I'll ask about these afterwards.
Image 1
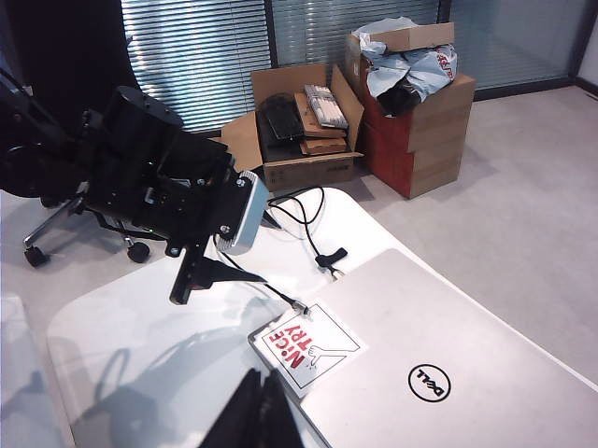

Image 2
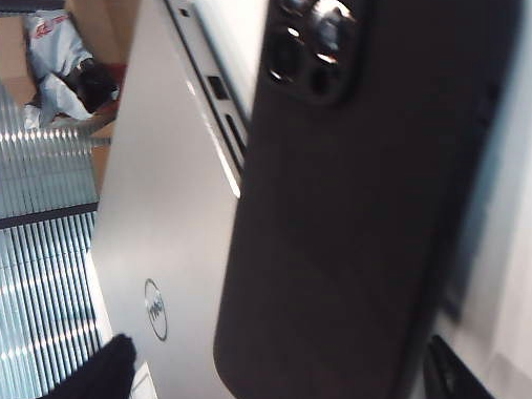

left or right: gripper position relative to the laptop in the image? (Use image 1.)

left

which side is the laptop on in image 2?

left

